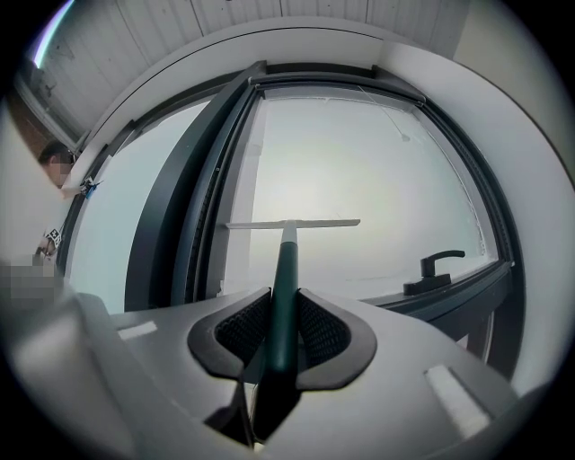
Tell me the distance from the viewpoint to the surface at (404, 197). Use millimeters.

264 mm, roughly.

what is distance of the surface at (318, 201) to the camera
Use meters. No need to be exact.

Somewhere near 0.27 m.

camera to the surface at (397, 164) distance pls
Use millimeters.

Looks like 301 mm.

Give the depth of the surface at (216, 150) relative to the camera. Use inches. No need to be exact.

It's roughly 9 in from the lens.

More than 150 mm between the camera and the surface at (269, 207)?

yes

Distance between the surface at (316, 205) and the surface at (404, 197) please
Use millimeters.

~222 mm

